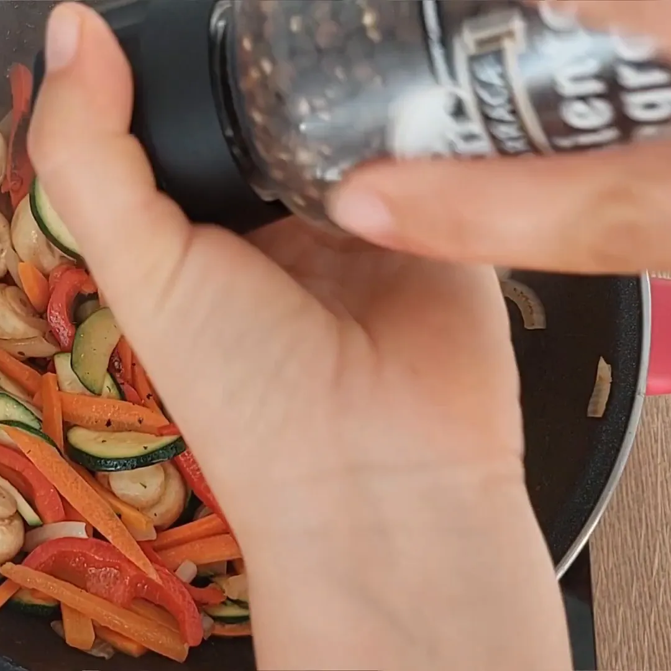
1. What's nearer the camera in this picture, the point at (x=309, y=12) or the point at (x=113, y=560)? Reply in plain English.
The point at (x=309, y=12) is nearer the lens.
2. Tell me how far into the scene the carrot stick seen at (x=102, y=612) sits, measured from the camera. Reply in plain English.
About 407 mm.
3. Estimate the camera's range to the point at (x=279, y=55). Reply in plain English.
Roughly 277 mm.
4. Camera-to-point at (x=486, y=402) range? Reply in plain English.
It's 317 mm away.
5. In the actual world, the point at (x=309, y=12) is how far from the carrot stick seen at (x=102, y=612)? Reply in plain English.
Roughly 217 mm.
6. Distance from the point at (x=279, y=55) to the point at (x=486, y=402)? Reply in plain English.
105 mm or so.
